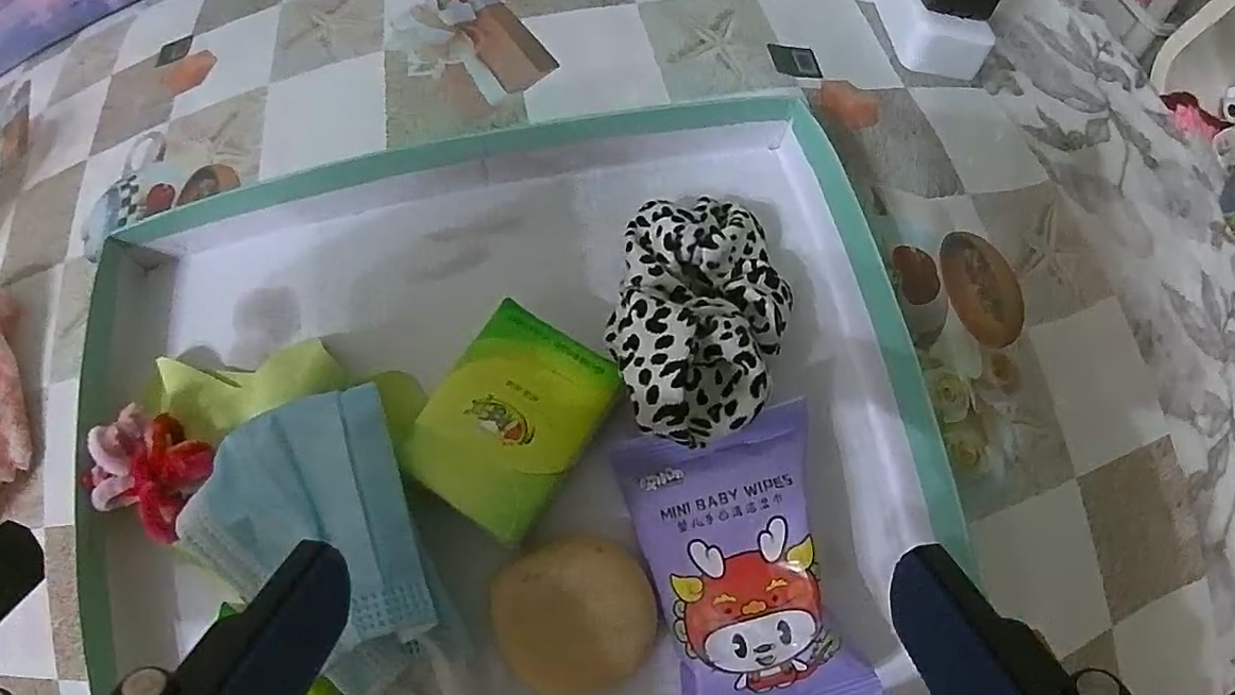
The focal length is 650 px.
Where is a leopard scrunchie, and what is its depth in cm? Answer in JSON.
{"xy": [699, 329], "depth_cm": 18.3}
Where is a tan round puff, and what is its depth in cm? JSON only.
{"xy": [572, 616], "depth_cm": 18.3}
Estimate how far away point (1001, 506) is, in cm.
21.4
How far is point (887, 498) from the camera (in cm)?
21.1
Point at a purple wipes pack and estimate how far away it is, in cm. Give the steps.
Position in the image: (742, 563)
Edges: (658, 596), (816, 555)
Apparent span = √((816 - 658)² + (596 - 555)²) = 163 px
True span ≈ 4.9 cm
Depth = focal length × true span / apparent span = 650 × 4.9 / 163 = 19.5 cm
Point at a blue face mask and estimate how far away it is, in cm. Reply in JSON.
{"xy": [327, 510], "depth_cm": 16.6}
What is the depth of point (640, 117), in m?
0.237
